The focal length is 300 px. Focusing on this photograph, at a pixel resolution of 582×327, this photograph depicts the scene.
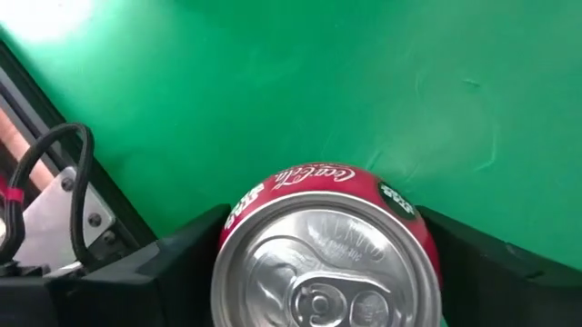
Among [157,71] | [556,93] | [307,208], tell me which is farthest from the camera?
[157,71]

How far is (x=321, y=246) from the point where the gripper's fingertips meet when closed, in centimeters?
3.3

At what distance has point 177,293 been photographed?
0.07m

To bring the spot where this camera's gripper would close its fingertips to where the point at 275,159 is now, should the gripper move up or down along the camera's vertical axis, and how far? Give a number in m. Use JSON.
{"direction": "up", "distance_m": 0.023}

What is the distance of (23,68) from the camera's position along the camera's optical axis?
8.50 inches

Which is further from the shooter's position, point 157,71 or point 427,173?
point 157,71

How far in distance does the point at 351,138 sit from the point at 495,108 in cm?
8.6

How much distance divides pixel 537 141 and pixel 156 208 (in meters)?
0.25

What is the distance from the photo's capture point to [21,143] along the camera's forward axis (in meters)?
0.21

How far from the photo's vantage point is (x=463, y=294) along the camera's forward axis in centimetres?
7.6

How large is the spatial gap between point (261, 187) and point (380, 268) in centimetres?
4.0

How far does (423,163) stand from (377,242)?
124 millimetres

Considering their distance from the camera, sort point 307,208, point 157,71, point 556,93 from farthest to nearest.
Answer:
point 157,71 > point 556,93 > point 307,208

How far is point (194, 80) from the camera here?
20.0cm

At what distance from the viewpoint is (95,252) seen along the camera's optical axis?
188 millimetres

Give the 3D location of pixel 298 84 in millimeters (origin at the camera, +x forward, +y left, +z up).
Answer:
(191, -3, 53)

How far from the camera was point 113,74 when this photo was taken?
209mm

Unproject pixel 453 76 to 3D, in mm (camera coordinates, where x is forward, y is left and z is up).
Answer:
(177, -97, 54)

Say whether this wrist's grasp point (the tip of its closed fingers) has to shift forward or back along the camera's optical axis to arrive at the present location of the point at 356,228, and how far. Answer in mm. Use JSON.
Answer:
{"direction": "back", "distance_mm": 34}

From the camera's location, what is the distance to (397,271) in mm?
74

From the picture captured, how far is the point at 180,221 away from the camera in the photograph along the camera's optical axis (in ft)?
0.68

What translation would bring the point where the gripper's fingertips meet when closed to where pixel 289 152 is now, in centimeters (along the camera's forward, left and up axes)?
(8.3, 1.3, 2.8)

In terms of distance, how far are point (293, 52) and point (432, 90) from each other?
90mm

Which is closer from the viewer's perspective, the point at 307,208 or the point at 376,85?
the point at 307,208

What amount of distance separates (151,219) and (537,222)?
249 mm

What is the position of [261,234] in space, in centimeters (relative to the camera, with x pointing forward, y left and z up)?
(7.9, 0.9, -1.9)

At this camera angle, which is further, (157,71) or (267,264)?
(157,71)
